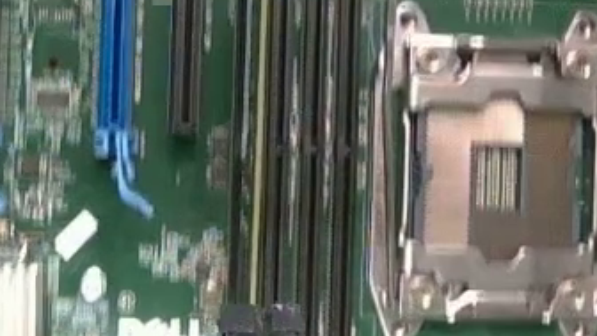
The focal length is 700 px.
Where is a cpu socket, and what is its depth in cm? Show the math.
Location: (493, 223)
Endpoints: (494, 40), (494, 319)
Size in pixels = 319 - 40 = 279 px
Actual size ≈ 8.4 cm
Distance = focal length × actual size / size in pixels = 700 × 8.4 / 279 = 21.1 cm
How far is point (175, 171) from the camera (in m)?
0.21
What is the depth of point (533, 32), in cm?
21.5
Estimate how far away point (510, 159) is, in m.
0.21
